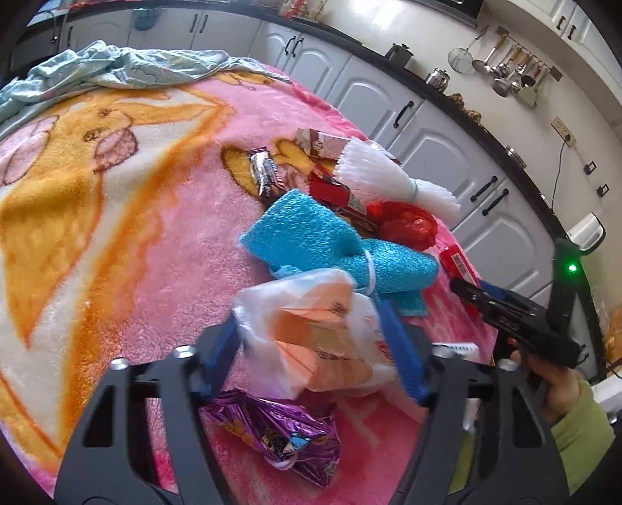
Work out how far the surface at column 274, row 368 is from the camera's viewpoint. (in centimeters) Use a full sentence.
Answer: The camera is separated from the surface at column 274, row 368 by 8.3 centimeters.
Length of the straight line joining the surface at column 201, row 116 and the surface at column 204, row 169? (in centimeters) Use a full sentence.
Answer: As the crow flies, the surface at column 201, row 116 to the surface at column 204, row 169 is 10.9 centimeters.
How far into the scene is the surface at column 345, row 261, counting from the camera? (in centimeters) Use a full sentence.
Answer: The range from the camera to the surface at column 345, row 261 is 14.8 centimeters.
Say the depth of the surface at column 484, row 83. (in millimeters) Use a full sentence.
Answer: The surface at column 484, row 83 appears at a camera distance of 795 millimeters.
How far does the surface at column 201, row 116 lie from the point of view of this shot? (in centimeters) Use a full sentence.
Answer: The z-distance from the camera to the surface at column 201, row 116 is 23.5 centimeters.
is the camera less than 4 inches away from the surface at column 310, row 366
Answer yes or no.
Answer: Yes.
